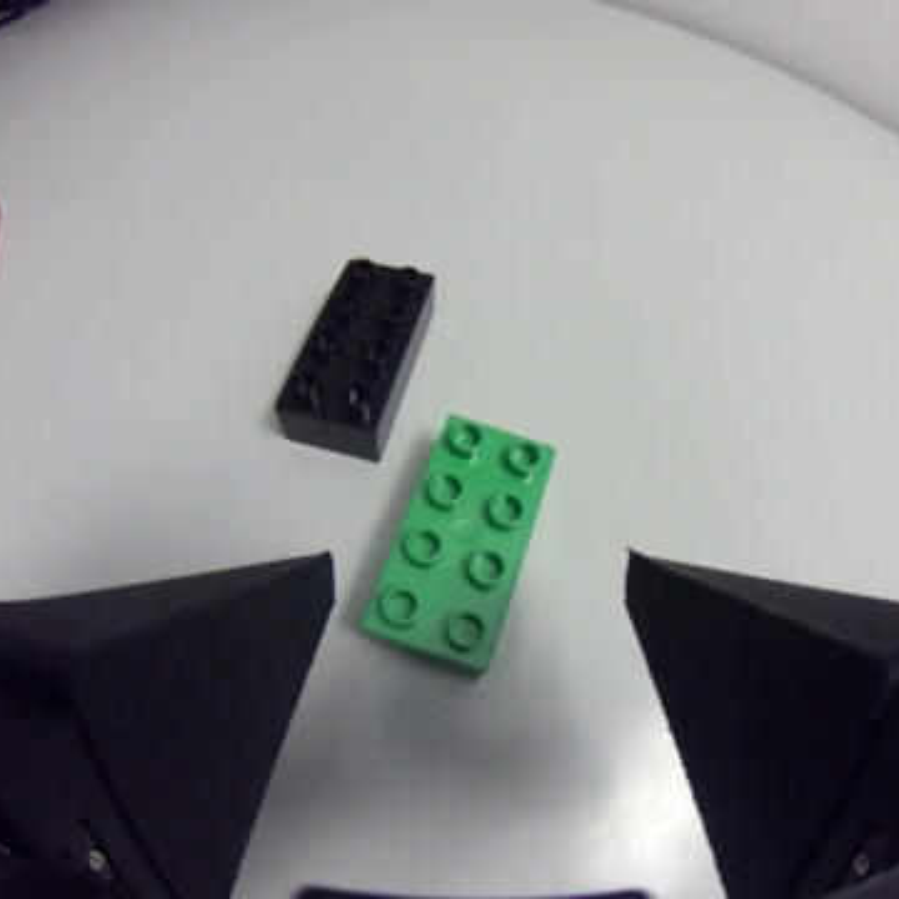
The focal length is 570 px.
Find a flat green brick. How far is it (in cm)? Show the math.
Location: (463, 543)
Endpoints: (401, 523), (522, 563)
Span in pixels = √((522 - 401)² + (563 - 523)²) = 127 px
Physical span ≈ 3.1 cm
Distance from the camera = focal length × physical span / span in pixels = 570 × 3.1 / 127 = 13.9 cm
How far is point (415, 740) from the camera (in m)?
0.13
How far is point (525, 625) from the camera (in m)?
0.15
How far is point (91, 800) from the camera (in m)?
0.04
